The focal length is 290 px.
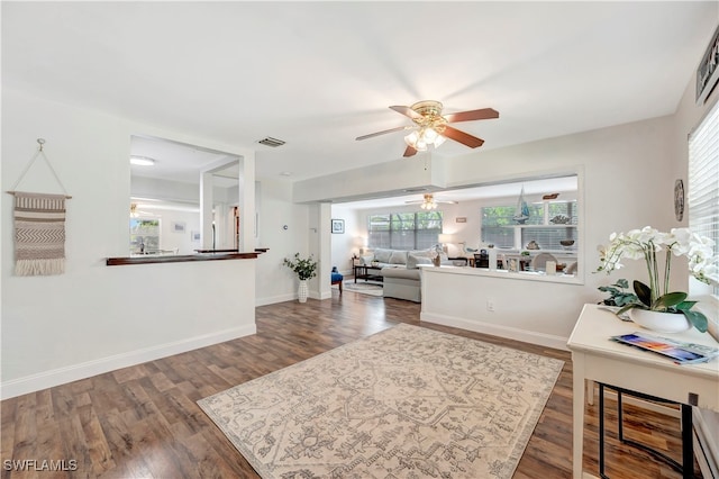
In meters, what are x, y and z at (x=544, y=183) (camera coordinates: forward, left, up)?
(6.51, -4.09, 1.23)

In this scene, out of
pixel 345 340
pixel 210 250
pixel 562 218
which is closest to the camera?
pixel 345 340

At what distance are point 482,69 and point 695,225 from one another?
6.14 feet

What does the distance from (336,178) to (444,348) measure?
334 centimetres

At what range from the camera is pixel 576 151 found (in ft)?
10.8

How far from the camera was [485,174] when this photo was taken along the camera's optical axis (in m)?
3.91

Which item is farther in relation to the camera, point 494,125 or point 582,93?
point 494,125

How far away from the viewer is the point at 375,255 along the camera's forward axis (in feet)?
31.8

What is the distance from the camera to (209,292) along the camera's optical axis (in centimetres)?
353

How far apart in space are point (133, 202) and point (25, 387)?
5906 millimetres

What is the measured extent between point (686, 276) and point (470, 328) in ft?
7.37

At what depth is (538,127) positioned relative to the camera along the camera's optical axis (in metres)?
3.10

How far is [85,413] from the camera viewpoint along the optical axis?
7.00 feet

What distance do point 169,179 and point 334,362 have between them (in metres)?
4.95

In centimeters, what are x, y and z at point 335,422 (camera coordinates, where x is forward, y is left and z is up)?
(202, 17, -125)

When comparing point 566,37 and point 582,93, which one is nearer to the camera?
point 566,37

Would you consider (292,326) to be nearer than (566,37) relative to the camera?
No

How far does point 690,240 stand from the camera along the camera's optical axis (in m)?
1.34

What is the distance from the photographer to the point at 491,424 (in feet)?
6.55

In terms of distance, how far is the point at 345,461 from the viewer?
1.67m

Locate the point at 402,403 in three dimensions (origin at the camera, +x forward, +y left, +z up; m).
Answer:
(2.26, -0.33, -1.25)

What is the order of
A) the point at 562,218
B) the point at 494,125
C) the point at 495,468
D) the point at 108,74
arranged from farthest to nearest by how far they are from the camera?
the point at 562,218
the point at 494,125
the point at 108,74
the point at 495,468

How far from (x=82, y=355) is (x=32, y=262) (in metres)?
0.93
